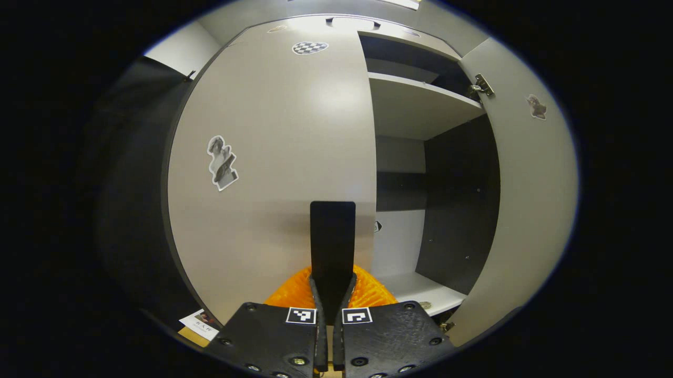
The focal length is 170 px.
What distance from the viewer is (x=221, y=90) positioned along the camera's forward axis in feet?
0.422

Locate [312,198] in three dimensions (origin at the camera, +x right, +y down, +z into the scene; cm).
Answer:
(-1.9, 0.6, 14.0)

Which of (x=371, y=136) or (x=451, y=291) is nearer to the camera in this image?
(x=371, y=136)

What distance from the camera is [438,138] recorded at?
1.131 ft

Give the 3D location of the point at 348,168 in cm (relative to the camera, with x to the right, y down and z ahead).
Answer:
(1.2, -2.3, 14.1)

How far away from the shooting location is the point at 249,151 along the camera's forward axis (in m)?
0.135

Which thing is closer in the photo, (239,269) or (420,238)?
(239,269)

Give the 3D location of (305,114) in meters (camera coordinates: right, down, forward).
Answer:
(-0.028, -0.082, 0.138)

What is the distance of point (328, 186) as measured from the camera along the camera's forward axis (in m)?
0.140

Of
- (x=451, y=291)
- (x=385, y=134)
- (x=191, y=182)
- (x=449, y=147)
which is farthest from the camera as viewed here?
(x=385, y=134)

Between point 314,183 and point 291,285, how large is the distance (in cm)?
9.4

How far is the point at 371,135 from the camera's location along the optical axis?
14.2 centimetres

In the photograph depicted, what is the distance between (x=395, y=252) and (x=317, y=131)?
427 millimetres

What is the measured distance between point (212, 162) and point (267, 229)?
0.093 meters

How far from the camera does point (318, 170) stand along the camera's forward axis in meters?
0.140

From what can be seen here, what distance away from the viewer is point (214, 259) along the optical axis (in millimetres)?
131

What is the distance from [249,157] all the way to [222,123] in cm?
6.0

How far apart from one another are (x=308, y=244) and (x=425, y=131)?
0.378m

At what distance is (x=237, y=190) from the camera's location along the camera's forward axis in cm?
13.4

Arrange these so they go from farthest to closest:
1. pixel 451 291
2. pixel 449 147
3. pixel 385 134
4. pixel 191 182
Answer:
pixel 385 134 > pixel 449 147 > pixel 451 291 > pixel 191 182

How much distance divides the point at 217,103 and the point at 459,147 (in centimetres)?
41.8

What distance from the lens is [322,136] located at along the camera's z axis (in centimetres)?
14.0

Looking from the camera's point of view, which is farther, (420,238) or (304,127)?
(420,238)
